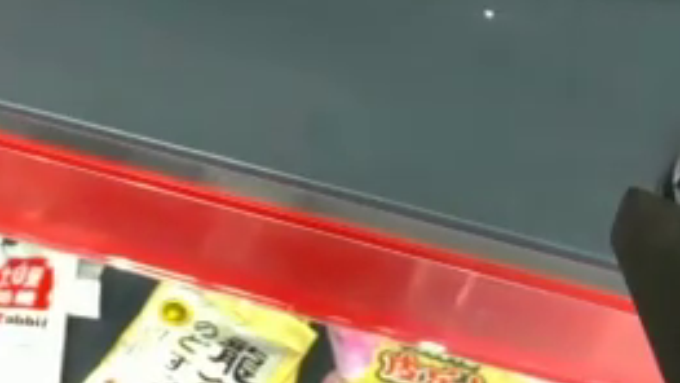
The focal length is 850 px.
Tell me the distance from the camera to the surface at 27,159.
(1) 41 cm
(2) 28 cm
2
Quick check: how far is the surface at 394,358 from the surface at 665,221?
(1) 24 cm
(2) 48 cm
2
Are the camera and the surface at 373,324 separated by more than 20 cm?
(1) Yes
(2) No
1
what is distance of the surface at 394,358 to the camera
(1) 32 cm
(2) 109 cm
(3) 59 cm
3
If you stretched a string from the surface at 373,324 straight to the surface at 539,107, how long would it be?
(1) 10 cm
(2) 16 cm
(3) 24 cm
1
Find the depth of the surface at 665,221.
(1) 6 cm
(2) 12 cm
(3) 22 cm
2
How far apart are the surface at 210,260 and the surface at 580,350 in real space, point to point?
(1) 21 cm
(2) 13 cm
2
